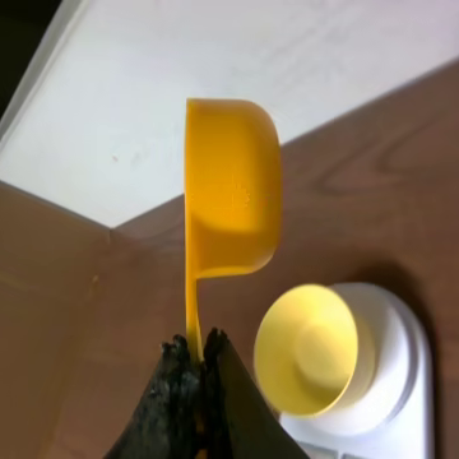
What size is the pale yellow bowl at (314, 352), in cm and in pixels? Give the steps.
Actual size ~ 11.1 cm
Edge pixels: (291, 290), (330, 407)
Size in the image = sqrt((330 - 291)**2 + (407 - 290)**2) = 123 px
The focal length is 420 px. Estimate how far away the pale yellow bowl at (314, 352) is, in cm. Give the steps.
Depth = focal length * actual size / size in the image = 420 * 11.1 / 123 = 37.9 cm
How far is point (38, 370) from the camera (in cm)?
96.6
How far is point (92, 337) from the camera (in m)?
0.98
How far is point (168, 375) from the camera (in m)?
0.08
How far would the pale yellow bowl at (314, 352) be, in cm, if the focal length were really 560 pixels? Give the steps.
Depth = focal length * actual size / size in the image = 560 * 11.1 / 123 = 50.5 cm
